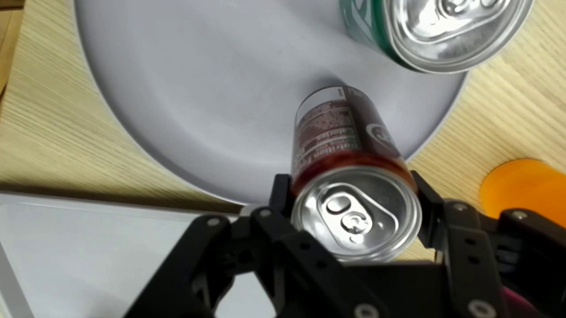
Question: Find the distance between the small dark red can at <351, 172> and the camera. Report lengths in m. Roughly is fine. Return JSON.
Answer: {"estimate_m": 0.13}

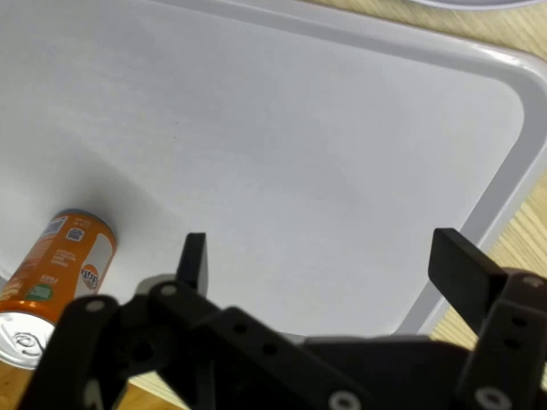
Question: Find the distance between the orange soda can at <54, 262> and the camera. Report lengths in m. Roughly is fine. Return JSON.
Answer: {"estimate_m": 0.27}

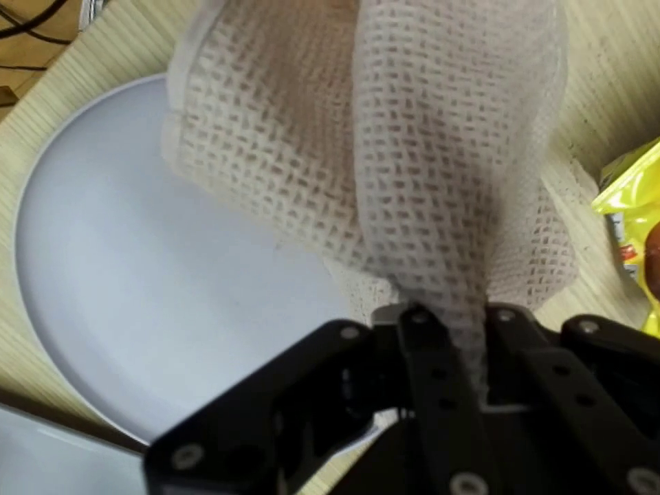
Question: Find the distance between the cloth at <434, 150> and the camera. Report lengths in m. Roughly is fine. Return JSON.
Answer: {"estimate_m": 0.15}

